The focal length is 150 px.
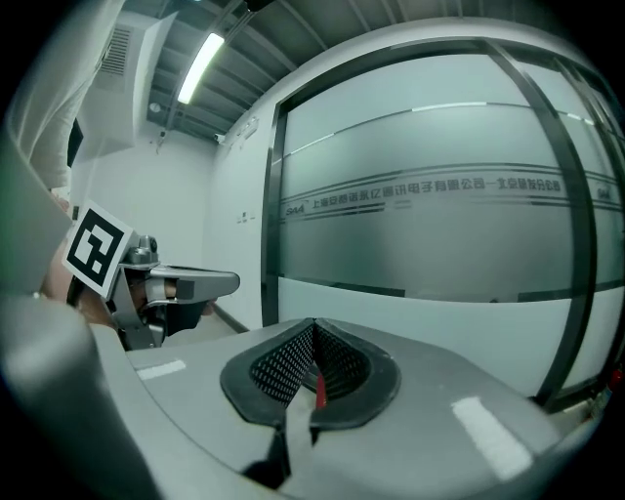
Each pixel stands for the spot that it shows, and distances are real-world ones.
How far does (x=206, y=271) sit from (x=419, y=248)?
0.778 meters

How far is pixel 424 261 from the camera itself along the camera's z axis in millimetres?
597

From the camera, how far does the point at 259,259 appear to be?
121.3cm

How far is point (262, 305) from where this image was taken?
1122 mm

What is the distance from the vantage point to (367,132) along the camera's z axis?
0.760 m

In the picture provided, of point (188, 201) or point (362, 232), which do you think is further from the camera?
point (188, 201)

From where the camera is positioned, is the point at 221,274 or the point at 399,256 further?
the point at 399,256

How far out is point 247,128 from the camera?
5.356ft

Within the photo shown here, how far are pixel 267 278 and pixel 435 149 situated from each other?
4.479 ft

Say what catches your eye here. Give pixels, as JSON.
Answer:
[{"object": "box", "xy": [319, 390]}]

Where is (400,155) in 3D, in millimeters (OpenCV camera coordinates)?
(470, -494, 655)

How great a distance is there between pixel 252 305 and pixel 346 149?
1484 mm

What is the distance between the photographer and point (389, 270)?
694 millimetres

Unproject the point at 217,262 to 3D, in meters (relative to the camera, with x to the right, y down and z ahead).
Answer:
(-1.350, 0.214, 1.834)

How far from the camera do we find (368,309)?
74.0 cm

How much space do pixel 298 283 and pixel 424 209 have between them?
2.929 feet

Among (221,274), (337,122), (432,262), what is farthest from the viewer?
(337,122)

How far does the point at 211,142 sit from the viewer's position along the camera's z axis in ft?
7.753
